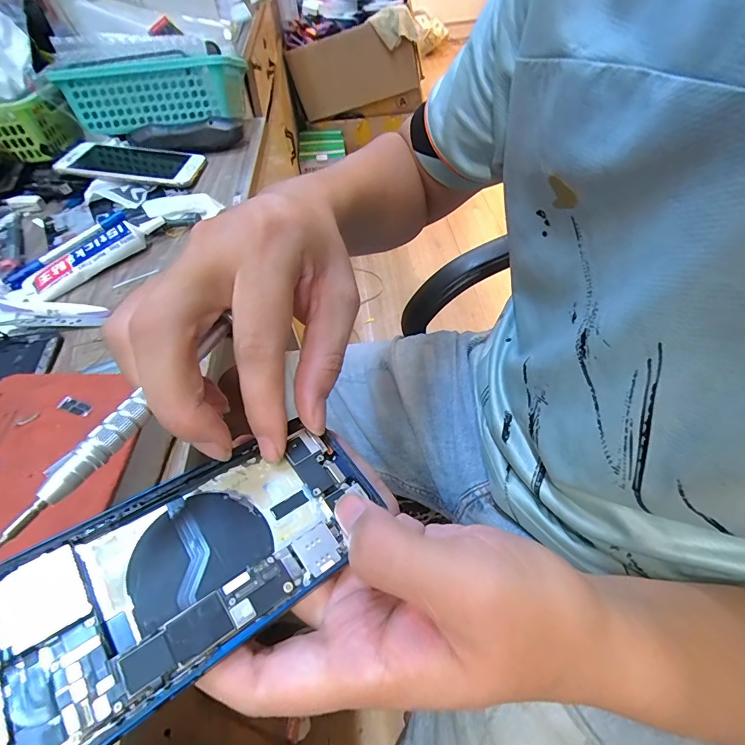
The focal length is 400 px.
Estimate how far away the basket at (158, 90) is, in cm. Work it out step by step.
Endpoints: (62, 96), (246, 73)
Actual size ~ 25.3 cm
Size in the image = sqrt((246 - 62)**2 + (96 - 73)**2) = 185 px
Depth = focal length * actual size / size in the image = 400 * 25.3 / 185 = 54.7 cm
